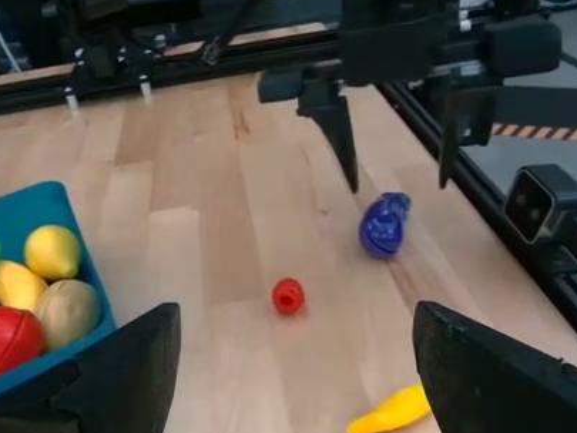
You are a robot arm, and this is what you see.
Sliding the banana at (x=16, y=287) over to the yellow pepper at (x=405, y=408) would move it in the image in this vertical direction: down.
In image terms, to be aligned with the gripper, the banana at (x=16, y=287) must travel to the right.
Considering only the image's vertical axis, the way the lemon at (x=53, y=245) lies from the yellow pepper at (x=405, y=408) is up.
Left/right direction to push the yellow pepper at (x=405, y=408) to the banana at (x=16, y=287): left.
The yellow pepper at (x=405, y=408), compared to the lemon at (x=53, y=245), appears on the right side in the image.
